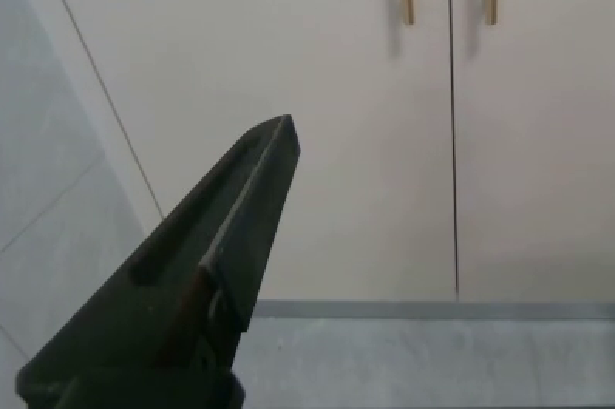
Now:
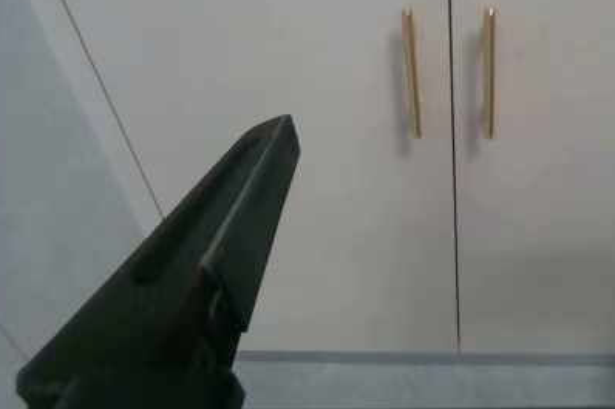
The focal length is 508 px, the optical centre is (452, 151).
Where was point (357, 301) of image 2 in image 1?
[346, 239]
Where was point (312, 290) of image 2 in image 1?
[296, 226]
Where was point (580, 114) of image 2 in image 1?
[594, 2]
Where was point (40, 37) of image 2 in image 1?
out of view
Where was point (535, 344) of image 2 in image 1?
[540, 291]
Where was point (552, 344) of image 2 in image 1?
[559, 291]
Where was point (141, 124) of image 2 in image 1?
[99, 18]
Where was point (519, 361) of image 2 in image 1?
[523, 316]
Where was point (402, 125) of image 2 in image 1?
[393, 17]
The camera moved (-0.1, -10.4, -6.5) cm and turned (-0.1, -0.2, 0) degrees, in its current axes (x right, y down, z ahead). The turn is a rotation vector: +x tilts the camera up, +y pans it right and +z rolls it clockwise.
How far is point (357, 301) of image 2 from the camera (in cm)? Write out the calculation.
In image 1: (346, 239)
Lens distortion: small
With the camera's turn undone = (346, 239) rotated by (0.1, 0.2, 0) degrees = (348, 238)
Disparity in y = 238 - 301 = -63 px
Pixels from centre = 238 - 151 = 87 px
Depth = (focal length * move down - pixels from centre * move ahead) / disparity = (508 * (-10.4) - 87 * (-6.5)) / (-63) = (-5283.2 - (-565.5)) / (-63) = -4717.7 / (-63) = 74.9 cm
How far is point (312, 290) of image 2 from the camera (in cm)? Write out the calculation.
In image 1: (296, 226)
Lens distortion: small
With the camera's turn undone = (296, 226) rotated by (0.1, 0.2, 0) degrees = (298, 225)
Disparity in y = 225 - 290 = -65 px
Pixels from centre = 225 - 151 = 74 px
Depth = (focal length * move down - pixels from centre * move ahead) / disparity = (508 * (-10.4) - 74 * (-6.5)) / (-65) = (-5283.2 - (-481)) / (-65) = -4802.2 / (-65) = 73.9 cm
